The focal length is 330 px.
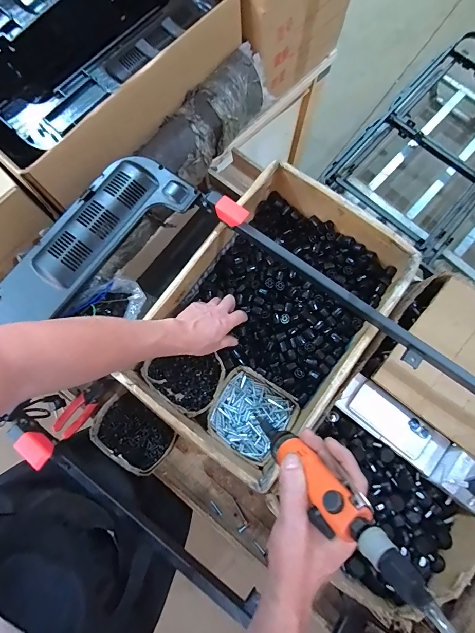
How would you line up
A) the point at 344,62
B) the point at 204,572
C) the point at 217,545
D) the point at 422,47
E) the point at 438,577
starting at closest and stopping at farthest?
the point at 204,572
the point at 438,577
the point at 217,545
the point at 344,62
the point at 422,47

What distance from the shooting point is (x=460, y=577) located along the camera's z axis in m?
0.55

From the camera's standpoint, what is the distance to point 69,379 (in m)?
0.40

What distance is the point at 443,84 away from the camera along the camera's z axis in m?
1.64

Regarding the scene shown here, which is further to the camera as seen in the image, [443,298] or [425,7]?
[425,7]

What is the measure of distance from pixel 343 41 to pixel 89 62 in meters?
1.54

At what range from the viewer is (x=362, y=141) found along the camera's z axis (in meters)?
1.50

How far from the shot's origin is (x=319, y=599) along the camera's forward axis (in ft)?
2.29

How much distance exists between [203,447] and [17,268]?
1.424 feet

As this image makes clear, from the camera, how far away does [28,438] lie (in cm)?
47.8

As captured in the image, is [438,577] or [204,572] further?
[438,577]

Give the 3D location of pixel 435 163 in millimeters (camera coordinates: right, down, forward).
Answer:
(987, -766, 1633)

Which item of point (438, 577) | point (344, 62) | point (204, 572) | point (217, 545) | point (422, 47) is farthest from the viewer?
point (422, 47)

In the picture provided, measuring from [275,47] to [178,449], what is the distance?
951 millimetres

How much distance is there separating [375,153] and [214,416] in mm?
1622

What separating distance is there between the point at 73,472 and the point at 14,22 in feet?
2.61

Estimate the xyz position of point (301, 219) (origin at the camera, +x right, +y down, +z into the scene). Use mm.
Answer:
(144, -219, 735)

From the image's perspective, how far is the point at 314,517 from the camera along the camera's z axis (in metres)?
0.32

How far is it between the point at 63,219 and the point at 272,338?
0.46m

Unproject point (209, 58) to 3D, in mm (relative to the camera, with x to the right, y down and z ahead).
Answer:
(-56, -524, 665)

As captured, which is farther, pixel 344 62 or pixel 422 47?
pixel 422 47

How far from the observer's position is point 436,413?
2.012 ft

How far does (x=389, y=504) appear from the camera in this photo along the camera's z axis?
1.983ft
